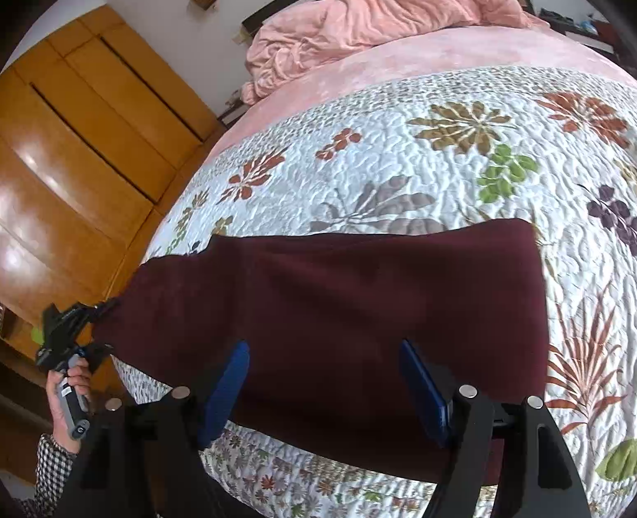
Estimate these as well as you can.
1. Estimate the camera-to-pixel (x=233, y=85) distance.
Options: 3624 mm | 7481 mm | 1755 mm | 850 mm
1755 mm
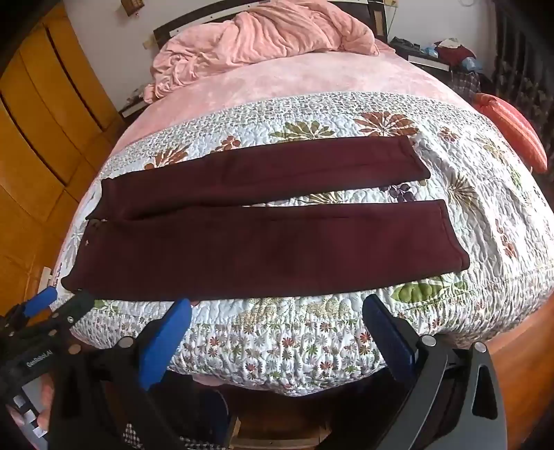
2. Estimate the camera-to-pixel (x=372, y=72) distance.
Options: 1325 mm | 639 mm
639 mm
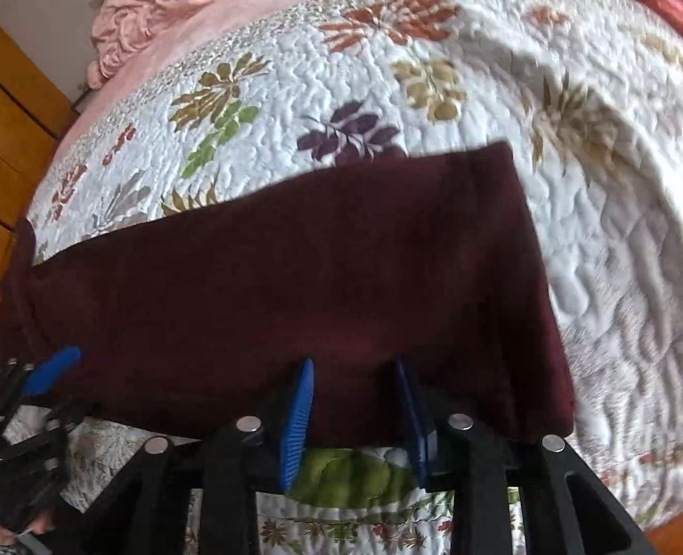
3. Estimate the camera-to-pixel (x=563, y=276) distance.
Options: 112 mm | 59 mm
112 mm
